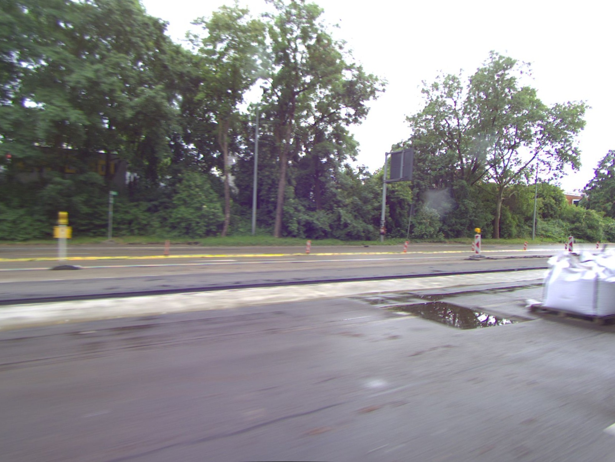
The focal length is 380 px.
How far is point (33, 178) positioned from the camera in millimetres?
24004

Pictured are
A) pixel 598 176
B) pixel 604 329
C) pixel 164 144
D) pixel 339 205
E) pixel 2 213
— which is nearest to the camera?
pixel 604 329

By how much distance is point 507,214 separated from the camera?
4501cm

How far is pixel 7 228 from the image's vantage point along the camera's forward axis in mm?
15706

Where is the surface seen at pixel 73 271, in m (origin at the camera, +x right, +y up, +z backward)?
(-6.15, -1.01, -9.64)

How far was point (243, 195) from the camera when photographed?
30.4 metres

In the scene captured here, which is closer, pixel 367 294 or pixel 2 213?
pixel 367 294

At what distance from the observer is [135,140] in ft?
105

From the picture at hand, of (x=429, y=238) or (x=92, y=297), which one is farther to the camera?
(x=429, y=238)

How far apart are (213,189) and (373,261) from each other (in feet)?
46.7

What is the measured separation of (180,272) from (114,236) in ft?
43.5

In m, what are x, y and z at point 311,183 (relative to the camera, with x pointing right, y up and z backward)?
(0.36, 4.07, -34.06)

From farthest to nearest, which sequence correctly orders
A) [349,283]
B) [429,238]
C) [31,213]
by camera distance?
[429,238]
[31,213]
[349,283]

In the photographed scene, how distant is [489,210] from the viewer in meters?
46.2

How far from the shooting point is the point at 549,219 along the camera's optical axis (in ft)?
185

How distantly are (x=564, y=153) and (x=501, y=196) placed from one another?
918 centimetres

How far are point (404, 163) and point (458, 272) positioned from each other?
59.5 ft

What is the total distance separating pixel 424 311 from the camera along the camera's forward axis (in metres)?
38.6

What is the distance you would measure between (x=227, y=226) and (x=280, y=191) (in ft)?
14.6

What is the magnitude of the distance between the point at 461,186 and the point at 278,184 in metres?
22.3

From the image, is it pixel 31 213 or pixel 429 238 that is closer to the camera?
pixel 31 213

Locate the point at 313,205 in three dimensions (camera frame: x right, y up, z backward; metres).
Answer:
(0.49, 2.04, -31.80)

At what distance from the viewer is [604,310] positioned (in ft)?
23.3
